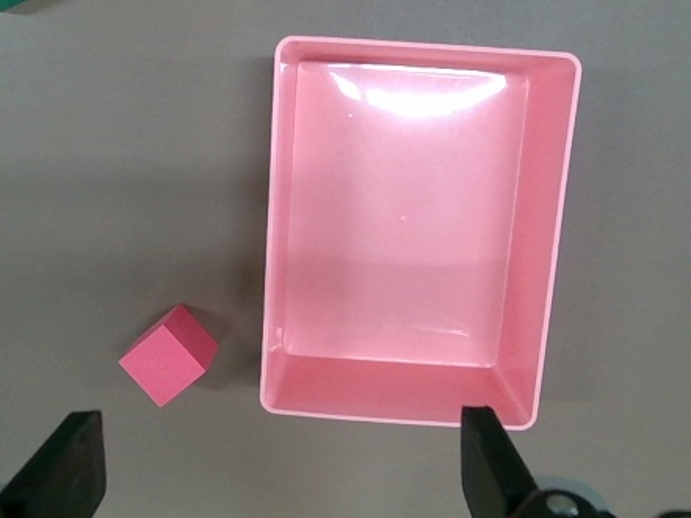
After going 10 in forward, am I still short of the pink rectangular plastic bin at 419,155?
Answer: Yes.
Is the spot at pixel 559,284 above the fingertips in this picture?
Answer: Yes.
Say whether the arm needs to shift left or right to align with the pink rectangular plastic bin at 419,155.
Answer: Right.
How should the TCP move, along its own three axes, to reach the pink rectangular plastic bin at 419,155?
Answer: Right: 4.2 in, up: 2.0 in, forward: 16.8 in.
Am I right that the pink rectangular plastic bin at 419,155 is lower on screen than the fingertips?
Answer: No.
